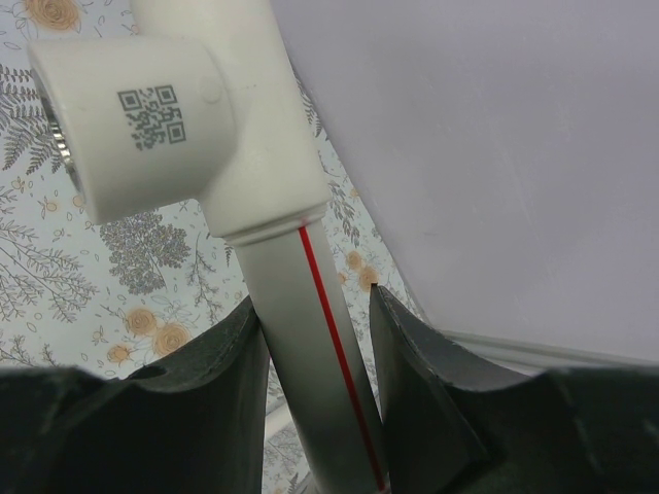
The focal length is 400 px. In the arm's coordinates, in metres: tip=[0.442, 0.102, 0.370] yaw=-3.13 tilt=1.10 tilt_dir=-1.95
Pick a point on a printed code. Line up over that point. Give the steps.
Printed code: pixel (151, 108)
Going straight down, the gripper lands at: (126, 289)
Offset right in the picture: about -0.071 m (as if seen from straight overhead; perspective puts the point's pixel right of the landing spot)
Offset up in the picture: about 0.038 m
Picture right, in the arm's axes = (cos(yaw), sin(yaw)) = (cos(-3.13), sin(-3.13)) = (-1.000, -0.012)
Picture up, in the arm's axes = (-sin(yaw), cos(yaw)) = (0.012, -1.000)
Move = offset right * picture right + offset up * picture up = -0.071 * (-1.000, -0.012) + 0.038 * (0.012, -1.000) = (0.071, -0.037) m
Target = tip + move = (0.442, 0.102) + (0.071, -0.037) = (0.513, 0.065) m
Distance to move = sqrt(0.071^2 + (-0.037)^2) = 0.080 m
Already lined up (within 0.02 m)? 0.080 >= 0.02, so no
